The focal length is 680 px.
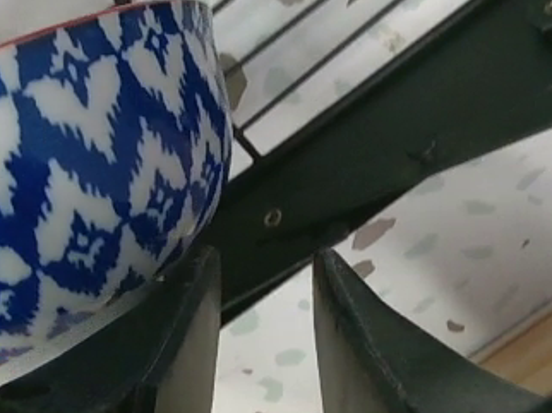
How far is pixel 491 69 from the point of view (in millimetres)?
184

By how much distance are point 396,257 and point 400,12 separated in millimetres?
112

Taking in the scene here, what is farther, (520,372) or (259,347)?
(520,372)

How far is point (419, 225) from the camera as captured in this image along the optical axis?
0.940 feet

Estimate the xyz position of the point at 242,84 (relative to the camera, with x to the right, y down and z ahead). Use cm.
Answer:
(-1.1, -4.0, 22.2)

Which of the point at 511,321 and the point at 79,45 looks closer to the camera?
the point at 79,45

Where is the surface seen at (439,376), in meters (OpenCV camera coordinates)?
(0.019, 0.019, 0.078)

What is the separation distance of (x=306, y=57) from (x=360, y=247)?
9.3cm

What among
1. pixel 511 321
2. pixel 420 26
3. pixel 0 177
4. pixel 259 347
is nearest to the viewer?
pixel 0 177

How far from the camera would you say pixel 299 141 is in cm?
20.7

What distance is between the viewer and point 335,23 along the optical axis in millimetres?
219

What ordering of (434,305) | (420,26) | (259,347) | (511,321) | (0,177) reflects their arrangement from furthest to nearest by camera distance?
(511,321) > (434,305) > (259,347) > (420,26) > (0,177)

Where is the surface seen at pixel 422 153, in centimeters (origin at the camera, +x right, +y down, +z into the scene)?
(3.6, -1.3, 16.6)

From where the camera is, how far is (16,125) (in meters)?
0.093

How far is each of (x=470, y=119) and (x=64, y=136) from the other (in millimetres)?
111

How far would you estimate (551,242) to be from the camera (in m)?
0.322

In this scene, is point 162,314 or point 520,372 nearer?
point 162,314

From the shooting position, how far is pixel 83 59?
0.099m

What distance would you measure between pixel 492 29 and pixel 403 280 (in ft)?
0.453

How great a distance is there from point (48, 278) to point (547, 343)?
0.962ft

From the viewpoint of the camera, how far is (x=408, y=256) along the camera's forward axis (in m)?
0.295

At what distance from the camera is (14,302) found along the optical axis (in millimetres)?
102
